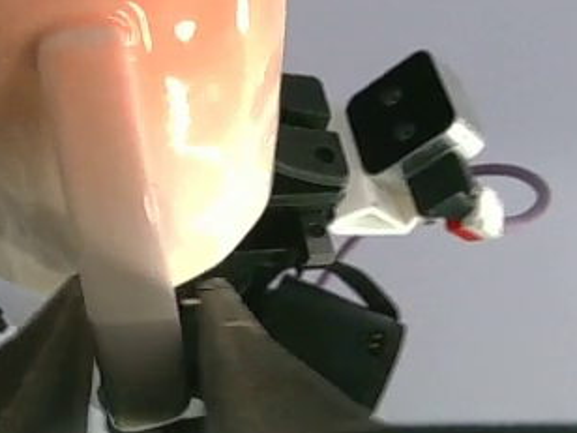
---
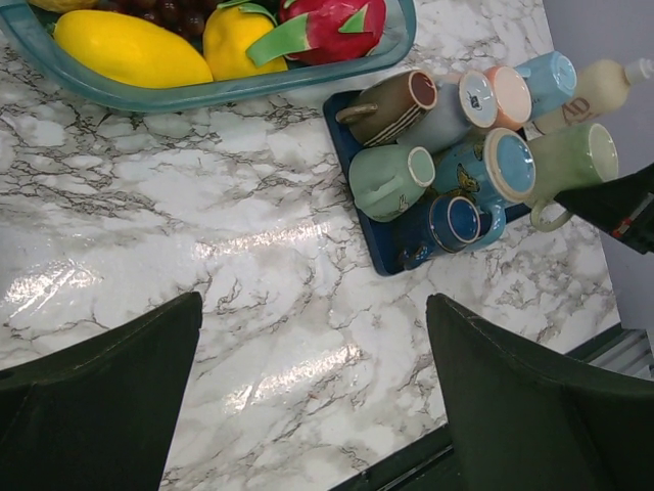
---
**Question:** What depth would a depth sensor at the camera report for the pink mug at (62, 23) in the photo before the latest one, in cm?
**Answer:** 10.9 cm.

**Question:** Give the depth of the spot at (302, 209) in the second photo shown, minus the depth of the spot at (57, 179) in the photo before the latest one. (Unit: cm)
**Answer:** 28.9 cm.

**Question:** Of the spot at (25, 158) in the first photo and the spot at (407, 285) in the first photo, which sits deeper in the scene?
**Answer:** The spot at (407, 285) in the first photo.

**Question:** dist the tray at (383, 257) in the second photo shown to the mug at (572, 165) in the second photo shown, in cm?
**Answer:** 23.0 cm.

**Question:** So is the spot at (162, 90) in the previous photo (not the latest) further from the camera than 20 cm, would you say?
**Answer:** Nope.

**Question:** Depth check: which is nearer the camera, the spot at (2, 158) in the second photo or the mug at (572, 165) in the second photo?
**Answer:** The spot at (2, 158) in the second photo.

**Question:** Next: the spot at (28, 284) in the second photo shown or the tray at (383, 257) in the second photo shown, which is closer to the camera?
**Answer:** The spot at (28, 284) in the second photo shown.

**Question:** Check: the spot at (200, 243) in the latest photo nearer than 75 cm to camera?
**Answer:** Yep.

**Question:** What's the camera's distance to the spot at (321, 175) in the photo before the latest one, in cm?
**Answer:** 24.7 cm.

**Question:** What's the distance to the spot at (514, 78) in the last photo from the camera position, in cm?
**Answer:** 49.0 cm.

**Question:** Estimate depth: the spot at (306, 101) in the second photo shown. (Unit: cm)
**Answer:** 43.5 cm.

